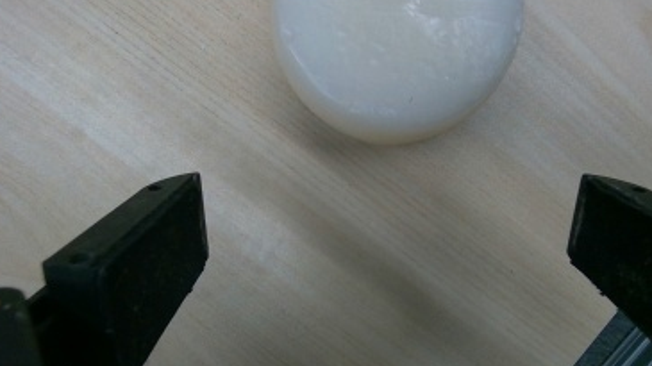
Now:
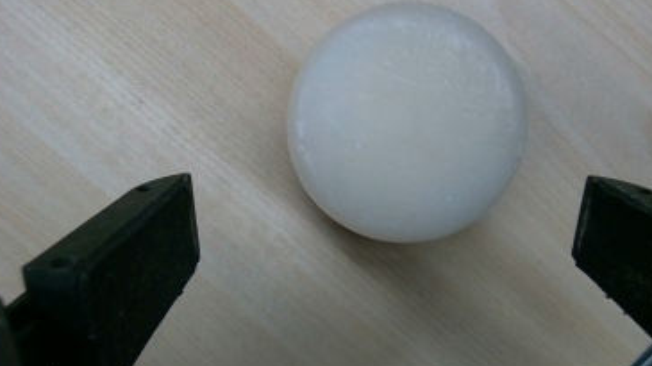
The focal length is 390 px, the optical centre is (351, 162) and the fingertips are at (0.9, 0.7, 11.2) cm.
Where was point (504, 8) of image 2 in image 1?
out of view
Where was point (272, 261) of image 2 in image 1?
[266, 192]
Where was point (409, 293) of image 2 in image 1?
[413, 216]
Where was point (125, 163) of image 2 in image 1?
[104, 99]
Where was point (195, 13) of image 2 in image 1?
out of view
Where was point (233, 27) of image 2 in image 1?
out of view
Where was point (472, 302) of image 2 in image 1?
[479, 220]
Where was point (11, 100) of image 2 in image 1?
out of view
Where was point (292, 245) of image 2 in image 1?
[286, 173]
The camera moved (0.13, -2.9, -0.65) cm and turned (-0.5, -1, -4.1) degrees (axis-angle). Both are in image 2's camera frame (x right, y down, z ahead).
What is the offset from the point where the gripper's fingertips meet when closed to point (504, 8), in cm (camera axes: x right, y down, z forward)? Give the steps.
Match in image 1: out of view, so can't triangulate
Depth by eye ≈ 13.4 cm
Right of the camera = (x - centre x) * depth / focal length = (504 - 351) * 13.4 / 390 = 5.3 cm
Down from the camera = (y - centre y) * depth / focal length = (8 - 162) * 13.4 / 390 = -5.3 cm
From the fingertips = (right, down, depth) - fingertips = (5.3, -5.3, 13.4) - (0.9, 0.7, 11.2) = (4.4, -6.0, 2.2) cm
Would closing now pinch that exact spot? no
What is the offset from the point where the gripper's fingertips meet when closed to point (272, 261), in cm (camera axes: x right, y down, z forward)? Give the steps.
Match in image 1: (266, 192)
Lens distortion: small
With the camera's turn undone = (266, 192) rotated by (0.5, 1, 4.1) degrees = (271, 183)
Shift in y = 183 - 261 = -78 px
Pixels from centre = 183 - 162 = 21 px
Depth = (focal length * move down - pixels from centre * move ahead) / shift = (390 * (-2.9) - 21 * (-0.65)) / (-78) = (-1131 - (-13.65)) / (-78) = -1117.35 / (-78) = 14.3 cm
Right of the camera = (x - centre x) * depth / focal length = (272 - 351) * 14.3 / 390 = -2.9 cm
Down from the camera = (y - centre y) * depth / focal length = (261 - 162) * 14.3 / 390 = 3.6 cm
From the fingertips = (right, down, depth) - fingertips = (-2.9, 3.6, 14.3) - (0.9, 0.7, 11.2) = (-3.8, 2.9, 3.1) cm
Would closing now pinch that exact spot? no
